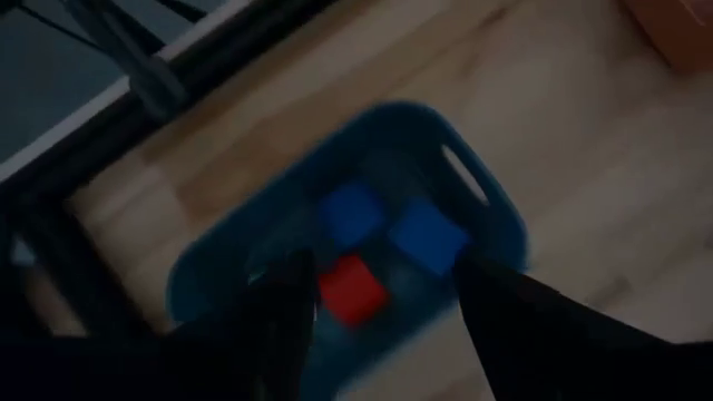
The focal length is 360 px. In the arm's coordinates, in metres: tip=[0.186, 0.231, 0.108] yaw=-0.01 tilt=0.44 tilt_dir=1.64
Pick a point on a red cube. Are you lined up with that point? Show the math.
Red cube: at (354, 296)
Where the gripper would land: (383, 252)
Gap right in the image ≈ -0.016 m
Gap up in the image ≈ -0.023 m
Image right, in the arm's axes = (cos(yaw), sin(yaw)) = (cos(-0.01), sin(-0.01)) = (1.000, -0.010)
Image up, in the arm's axes = (-sin(yaw), cos(yaw)) = (0.010, 1.000)
Move = gap right × image right + gap up × image up = -0.016 × (1.000, -0.010) + (-0.023) × (0.010, 1.000) = (-0.016, -0.023) m
New position = tip + move = (0.186, 0.231) + (-0.016, -0.023) = (0.170, 0.208) m
Length of the move = √((-0.016)² + (-0.023)²) = 0.028 m
Lined up (within 0.02 m)? 0.028 ≥ 0.02, so no
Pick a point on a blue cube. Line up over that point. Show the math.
Blue cube: at (427, 235)
Where the gripper would land: (383, 252)
Gap right in the image ≈ 0.023 m
Gap up in the image ≈ 0.009 m
Image right, in the arm's axes = (cos(yaw), sin(yaw)) = (cos(-0.01), sin(-0.01)) = (1.000, -0.010)
Image up, in the arm's axes = (-sin(yaw), cos(yaw)) = (0.010, 1.000)
Move = gap right × image right + gap up × image up = 0.023 × (1.000, -0.010) + 0.009 × (0.010, 1.000) = (0.023, 0.009) m
New position = tip + move = (0.186, 0.231) + (0.023, 0.009) = (0.209, 0.240) m
Length of the move = √(0.023² + 0.009²) = 0.025 m
Lined up to begin with (within 0.02 m)? 0.025 ≥ 0.02, so no
